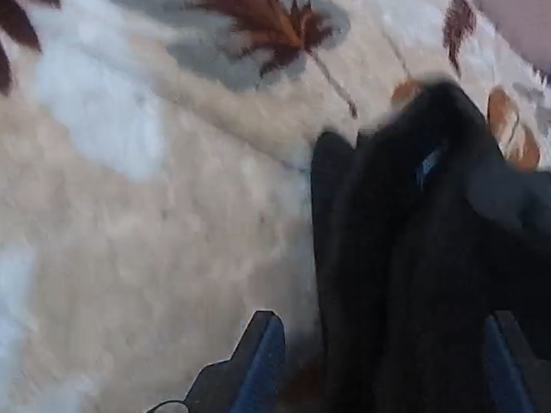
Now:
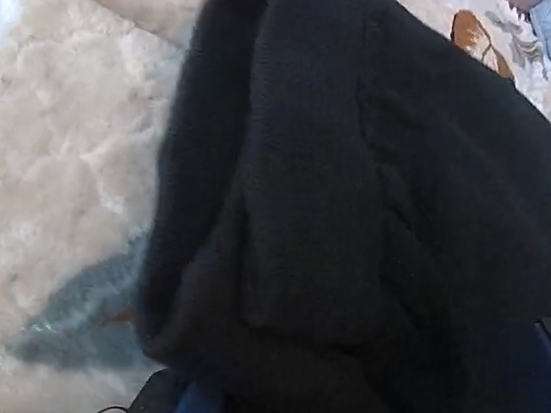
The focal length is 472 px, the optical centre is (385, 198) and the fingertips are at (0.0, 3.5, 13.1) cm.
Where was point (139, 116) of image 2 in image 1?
[269, 236]
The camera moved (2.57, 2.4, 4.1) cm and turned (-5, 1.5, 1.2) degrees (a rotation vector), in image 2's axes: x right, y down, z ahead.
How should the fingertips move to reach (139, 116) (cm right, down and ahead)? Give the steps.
In image 1: (269, 236)
Lens distortion: too large to triangulate
Depth ≈ 12.2 cm
Right of the camera ≈ -7.1 cm
Down from the camera ≈ -2.4 cm
From the fingertips = (right, down, depth) - fingertips = (-7.1, -2.4, 12.2) - (0.0, 3.5, 13.1) = (-7.1, -5.9, -0.9) cm
Would the fingertips close on that exact spot? no
